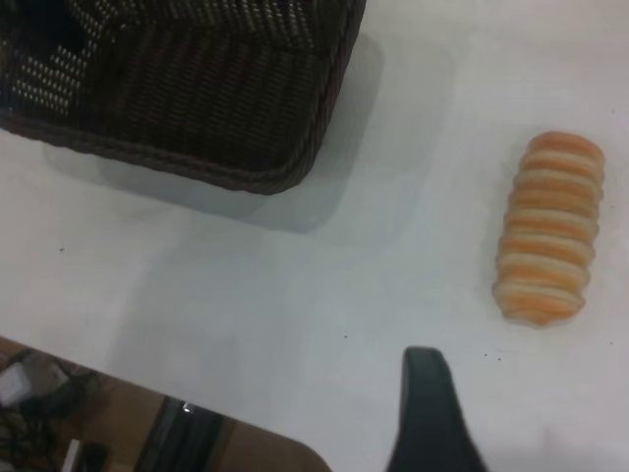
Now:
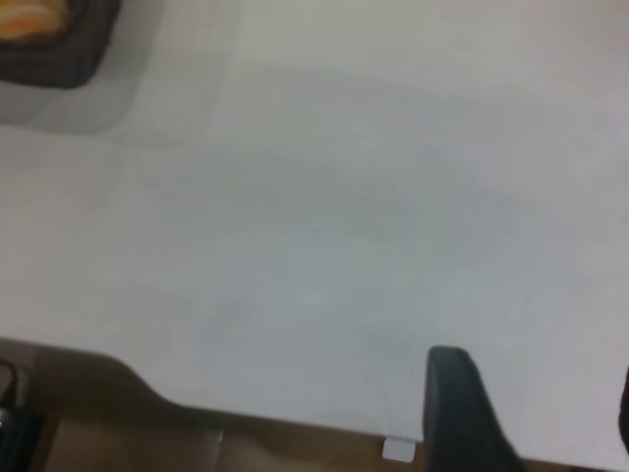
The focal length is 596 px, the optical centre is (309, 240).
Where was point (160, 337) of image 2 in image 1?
[352, 436]
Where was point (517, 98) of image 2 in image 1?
out of view
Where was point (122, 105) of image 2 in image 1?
[330, 204]
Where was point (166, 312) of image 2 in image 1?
[358, 412]
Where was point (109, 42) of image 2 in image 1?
[322, 143]
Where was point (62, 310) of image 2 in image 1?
[269, 395]
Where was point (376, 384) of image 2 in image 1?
out of view
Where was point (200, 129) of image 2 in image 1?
[400, 232]
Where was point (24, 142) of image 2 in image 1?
[245, 234]
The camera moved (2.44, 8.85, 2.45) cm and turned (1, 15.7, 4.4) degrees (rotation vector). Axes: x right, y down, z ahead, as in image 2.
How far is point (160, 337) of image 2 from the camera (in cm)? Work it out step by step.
In image 1: (352, 436)
Lens distortion: small
Without the rotation = (352, 436) rotated by (-1, -15.7, -4.4) degrees = (203, 453)
Parallax in y = 453 − 337 = 116 px
Pixels from centre = 453 − 240 = 213 px
Depth = (focal length × move down − pixels from centre × move ahead) ÷ parallax = (596 × 8.85 − 213 × 2.45) ÷ 116 = (5274.6 − 521.85) ÷ 116 = 4752.75 ÷ 116 = 41.0 cm
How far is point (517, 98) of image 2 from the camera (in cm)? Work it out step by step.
In image 1: out of view, so can't triangulate
Depth by eye ≈ 48.5 cm
